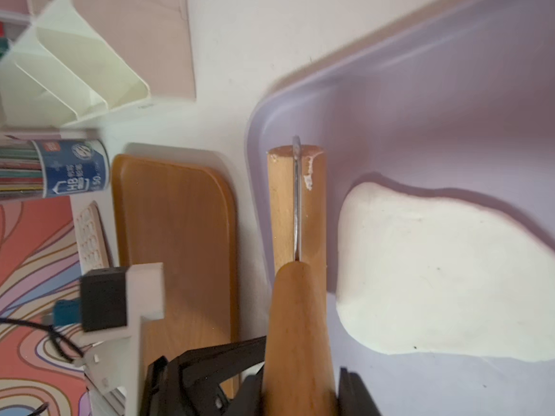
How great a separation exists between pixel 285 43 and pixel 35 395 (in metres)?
0.72

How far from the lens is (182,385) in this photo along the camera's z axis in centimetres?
20.9

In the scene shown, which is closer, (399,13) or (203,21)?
(399,13)

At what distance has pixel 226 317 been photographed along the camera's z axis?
31.1 centimetres

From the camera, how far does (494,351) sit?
0.16 metres

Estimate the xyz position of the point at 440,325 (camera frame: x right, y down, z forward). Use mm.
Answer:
(92, 62, 173)

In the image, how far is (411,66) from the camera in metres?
0.16

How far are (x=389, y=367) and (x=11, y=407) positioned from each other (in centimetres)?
70.0

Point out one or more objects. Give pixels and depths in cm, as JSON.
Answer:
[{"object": "roller", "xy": [283, 219], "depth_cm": 15.9}, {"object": "dough", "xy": [456, 279], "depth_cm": 16.4}]

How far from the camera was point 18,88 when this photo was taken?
38.4 centimetres

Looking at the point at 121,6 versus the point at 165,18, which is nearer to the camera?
the point at 121,6

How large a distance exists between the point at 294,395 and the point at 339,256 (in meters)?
0.14

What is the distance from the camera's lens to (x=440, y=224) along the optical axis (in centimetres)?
16.5

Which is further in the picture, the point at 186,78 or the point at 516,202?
the point at 186,78

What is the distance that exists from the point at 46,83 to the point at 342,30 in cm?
32.2

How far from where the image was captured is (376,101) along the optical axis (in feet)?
0.59

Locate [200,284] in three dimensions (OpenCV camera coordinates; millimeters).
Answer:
(-76, 73, 333)

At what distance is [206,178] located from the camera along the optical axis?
0.984 ft
